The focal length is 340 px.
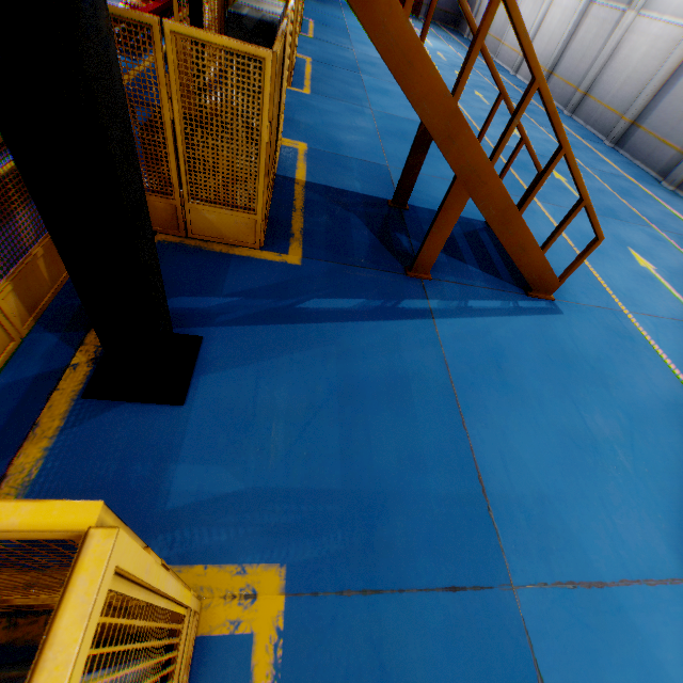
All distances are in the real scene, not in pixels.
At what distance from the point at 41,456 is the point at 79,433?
0.27 meters

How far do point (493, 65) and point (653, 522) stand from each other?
6285mm

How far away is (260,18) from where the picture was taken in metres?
4.36

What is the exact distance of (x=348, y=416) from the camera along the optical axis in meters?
3.52

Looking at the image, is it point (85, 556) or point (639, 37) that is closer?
point (85, 556)

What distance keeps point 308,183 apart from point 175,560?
20.3 ft

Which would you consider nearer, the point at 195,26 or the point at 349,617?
the point at 349,617

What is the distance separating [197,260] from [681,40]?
19.9 m

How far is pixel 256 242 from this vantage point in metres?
4.83

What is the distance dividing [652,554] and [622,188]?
1263 centimetres

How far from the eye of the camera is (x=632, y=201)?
10797 millimetres

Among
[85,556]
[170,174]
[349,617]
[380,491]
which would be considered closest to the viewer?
[85,556]

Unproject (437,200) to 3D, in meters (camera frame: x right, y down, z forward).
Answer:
(2.07, -3.07, 7.40)

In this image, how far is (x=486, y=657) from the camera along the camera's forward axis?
2.51 meters

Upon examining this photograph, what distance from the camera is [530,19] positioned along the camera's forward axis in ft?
72.5

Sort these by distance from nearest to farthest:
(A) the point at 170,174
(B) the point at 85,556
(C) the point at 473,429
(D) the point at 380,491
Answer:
(B) the point at 85,556, (D) the point at 380,491, (C) the point at 473,429, (A) the point at 170,174

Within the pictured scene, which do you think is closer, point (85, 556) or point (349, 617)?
point (85, 556)

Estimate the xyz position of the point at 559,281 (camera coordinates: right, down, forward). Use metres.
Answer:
(3.61, -1.00, 5.65)

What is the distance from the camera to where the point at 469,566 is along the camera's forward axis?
114 inches

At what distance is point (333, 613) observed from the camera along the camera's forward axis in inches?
97.3

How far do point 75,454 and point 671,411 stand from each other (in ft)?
23.1

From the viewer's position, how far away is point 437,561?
2.85 metres

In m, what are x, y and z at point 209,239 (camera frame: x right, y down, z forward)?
(-1.84, -1.42, 4.76)
